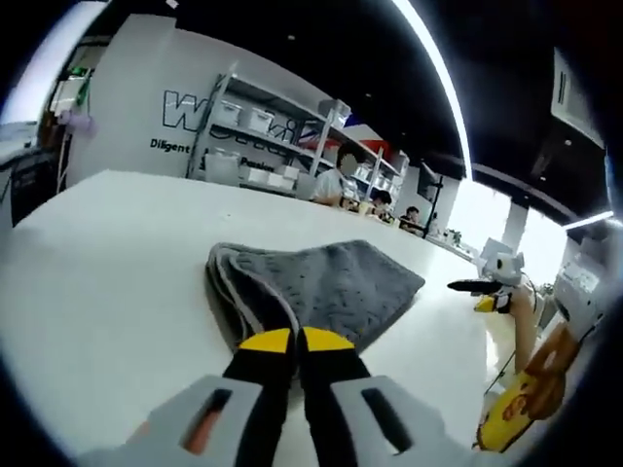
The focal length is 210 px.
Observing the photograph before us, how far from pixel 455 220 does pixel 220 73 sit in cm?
663.5

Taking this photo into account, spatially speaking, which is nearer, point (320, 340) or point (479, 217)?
point (320, 340)

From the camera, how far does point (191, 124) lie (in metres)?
1.977

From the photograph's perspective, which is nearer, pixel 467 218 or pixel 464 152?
pixel 464 152

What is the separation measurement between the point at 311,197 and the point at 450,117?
320.4 cm

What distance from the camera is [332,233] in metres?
0.645

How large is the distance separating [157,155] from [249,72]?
5.476 ft

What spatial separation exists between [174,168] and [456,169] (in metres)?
6.888

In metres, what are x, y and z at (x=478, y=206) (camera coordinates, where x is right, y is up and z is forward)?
(5.132, 0.821, 4.378)

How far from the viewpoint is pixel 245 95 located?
2.148 metres

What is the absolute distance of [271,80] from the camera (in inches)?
93.14

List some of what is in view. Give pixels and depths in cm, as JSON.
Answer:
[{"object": "folded grey towel", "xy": [326, 284], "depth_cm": 23.7}]

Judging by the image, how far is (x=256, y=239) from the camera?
0.389 m

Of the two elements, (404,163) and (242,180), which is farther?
(404,163)

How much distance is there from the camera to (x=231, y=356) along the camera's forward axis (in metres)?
0.129

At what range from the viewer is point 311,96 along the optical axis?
288.8cm

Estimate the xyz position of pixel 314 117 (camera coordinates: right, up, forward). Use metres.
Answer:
(0.141, 1.595, 2.462)

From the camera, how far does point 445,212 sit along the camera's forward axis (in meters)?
5.232
